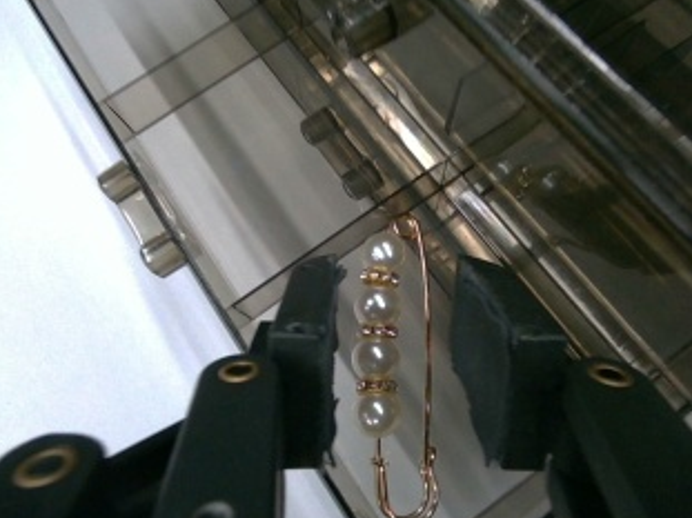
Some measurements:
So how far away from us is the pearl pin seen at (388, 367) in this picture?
98 millimetres
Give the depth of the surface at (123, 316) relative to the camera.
168 millimetres
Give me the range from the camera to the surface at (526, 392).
71 millimetres
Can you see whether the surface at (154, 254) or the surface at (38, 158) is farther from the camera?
the surface at (38, 158)
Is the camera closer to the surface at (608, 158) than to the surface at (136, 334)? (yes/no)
yes
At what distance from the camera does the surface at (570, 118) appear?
68 millimetres
